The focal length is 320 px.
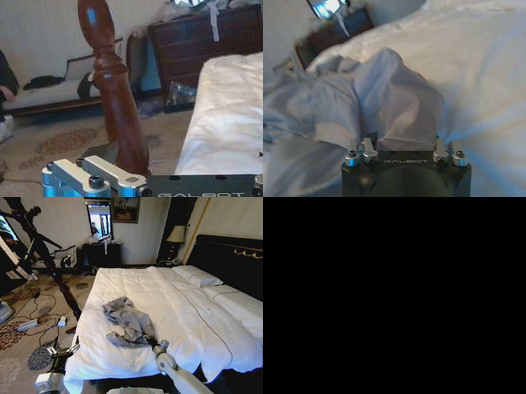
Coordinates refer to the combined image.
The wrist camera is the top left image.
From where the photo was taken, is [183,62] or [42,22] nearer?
[183,62]

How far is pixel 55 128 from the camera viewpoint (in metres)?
3.574

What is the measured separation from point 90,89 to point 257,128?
2.692 m

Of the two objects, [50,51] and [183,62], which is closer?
[183,62]

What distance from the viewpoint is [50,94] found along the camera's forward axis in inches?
139.14

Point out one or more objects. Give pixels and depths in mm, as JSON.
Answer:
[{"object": "stand", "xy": [97, 35], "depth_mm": 771}]

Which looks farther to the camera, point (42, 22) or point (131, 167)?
point (42, 22)

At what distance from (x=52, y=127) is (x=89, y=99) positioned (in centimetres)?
59.2

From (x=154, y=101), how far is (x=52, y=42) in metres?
1.583

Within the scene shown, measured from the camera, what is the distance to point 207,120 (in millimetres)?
880

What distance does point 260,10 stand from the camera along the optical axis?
9.701 ft

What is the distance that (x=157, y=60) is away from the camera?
336.5 cm

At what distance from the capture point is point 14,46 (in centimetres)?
427.0

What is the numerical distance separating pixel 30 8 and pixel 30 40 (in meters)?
0.404

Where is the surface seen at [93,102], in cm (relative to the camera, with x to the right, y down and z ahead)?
(-38.2, 3.2, 336.6)

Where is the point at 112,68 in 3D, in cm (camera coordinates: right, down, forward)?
(-4.6, -7.5, 79.0)

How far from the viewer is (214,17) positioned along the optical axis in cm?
303.8

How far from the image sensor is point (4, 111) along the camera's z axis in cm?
366.1
